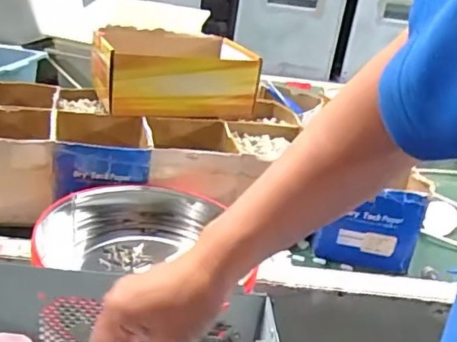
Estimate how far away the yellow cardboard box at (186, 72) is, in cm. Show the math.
Opposite edges: (91, 67), (259, 79)
True size ~ 26.9 cm
Apparent size = sqrt((259 - 91)**2 + (79 - 67)**2) = 168 px
Focal length ~ 550 px
Depth = focal length * true size / apparent size = 550 * 26.9 / 168 = 88.1 cm
